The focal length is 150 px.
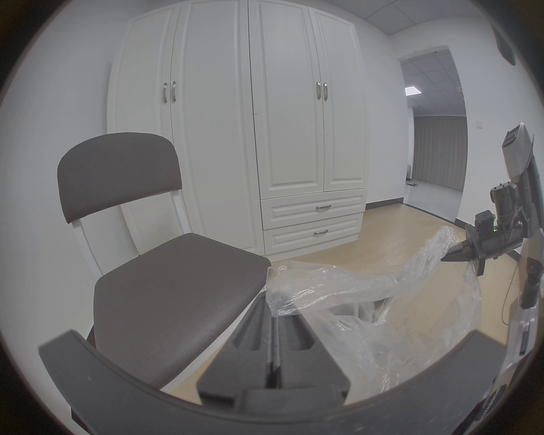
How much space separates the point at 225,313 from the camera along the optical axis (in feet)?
0.660

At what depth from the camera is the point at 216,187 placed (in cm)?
70.7

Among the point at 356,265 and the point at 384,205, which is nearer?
the point at 356,265

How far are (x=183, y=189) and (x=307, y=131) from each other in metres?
0.721

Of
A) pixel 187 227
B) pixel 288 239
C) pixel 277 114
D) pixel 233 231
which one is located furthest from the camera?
pixel 288 239

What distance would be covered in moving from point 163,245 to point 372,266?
110.8 cm

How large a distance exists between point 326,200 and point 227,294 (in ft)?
2.700

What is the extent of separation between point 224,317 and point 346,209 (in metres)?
0.991

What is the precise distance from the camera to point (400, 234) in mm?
1119

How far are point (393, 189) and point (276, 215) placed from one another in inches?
82.63

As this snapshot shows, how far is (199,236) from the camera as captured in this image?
1.502 feet

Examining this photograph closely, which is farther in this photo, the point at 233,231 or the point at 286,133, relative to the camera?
the point at 233,231

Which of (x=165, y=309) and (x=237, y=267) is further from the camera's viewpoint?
(x=237, y=267)

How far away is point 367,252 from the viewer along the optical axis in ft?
3.151

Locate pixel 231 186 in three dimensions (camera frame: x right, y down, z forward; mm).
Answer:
(-201, -160, 727)

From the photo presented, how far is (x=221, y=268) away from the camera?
1.001 ft

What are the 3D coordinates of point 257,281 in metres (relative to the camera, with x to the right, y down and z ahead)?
(-0.027, 0.124, 0.272)

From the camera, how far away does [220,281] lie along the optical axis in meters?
0.266

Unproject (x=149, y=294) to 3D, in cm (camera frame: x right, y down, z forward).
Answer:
(-24.2, 15.2, 21.8)

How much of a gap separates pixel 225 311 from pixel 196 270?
0.136m

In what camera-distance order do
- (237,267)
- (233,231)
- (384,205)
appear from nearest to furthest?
(237,267), (233,231), (384,205)

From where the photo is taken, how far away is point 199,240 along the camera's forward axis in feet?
1.405

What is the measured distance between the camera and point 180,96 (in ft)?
1.633
